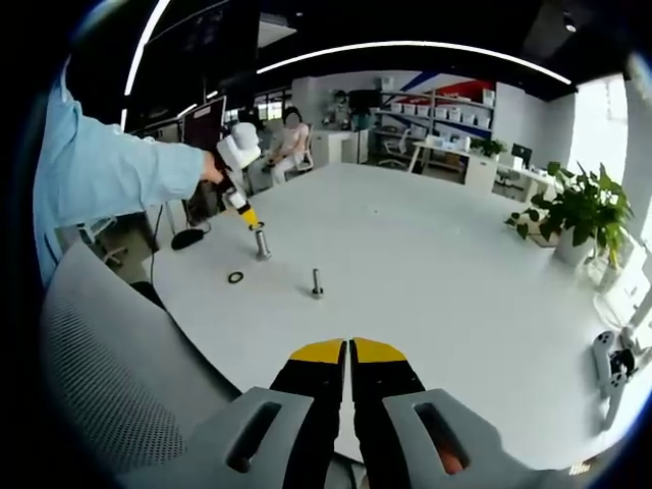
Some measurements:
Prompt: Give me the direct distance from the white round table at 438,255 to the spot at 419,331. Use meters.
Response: 0.229

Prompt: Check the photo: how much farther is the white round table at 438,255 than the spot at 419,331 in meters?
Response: 0.169

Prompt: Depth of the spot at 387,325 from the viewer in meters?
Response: 0.318

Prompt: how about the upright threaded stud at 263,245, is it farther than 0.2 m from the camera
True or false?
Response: true

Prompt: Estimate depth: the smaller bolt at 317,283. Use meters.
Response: 0.357

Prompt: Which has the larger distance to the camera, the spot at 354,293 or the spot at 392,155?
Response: spot at 392,155

